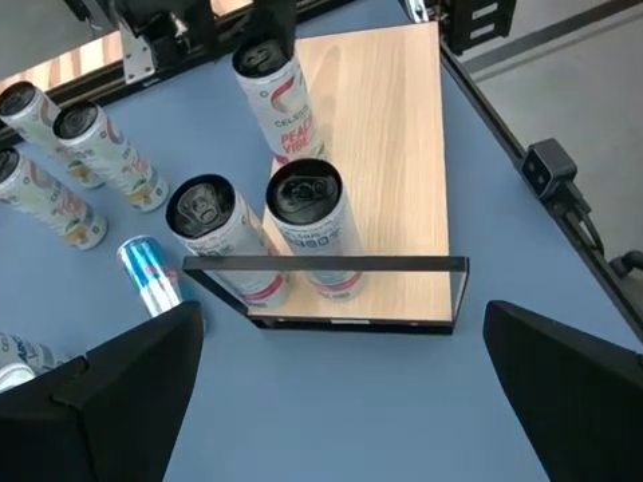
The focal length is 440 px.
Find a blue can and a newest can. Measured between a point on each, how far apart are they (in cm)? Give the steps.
Blue can: at (153, 273), depth ≈ 47.2 cm
Newest can: at (12, 180), depth ≈ 44.2 cm
Offset in the image plane ≈ 16.7 cm
Depth offset = 47.2 − 44.2 = 3.0 cm
Straight-line distance = √(offset in the image plane² + depth offset²) = √(16.7² + 3.0²) = 17.0 cm
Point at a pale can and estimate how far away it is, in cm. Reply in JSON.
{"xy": [307, 193], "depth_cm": 30.2}
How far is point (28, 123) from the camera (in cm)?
49.2
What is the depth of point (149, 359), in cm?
7.7
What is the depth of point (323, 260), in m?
0.295
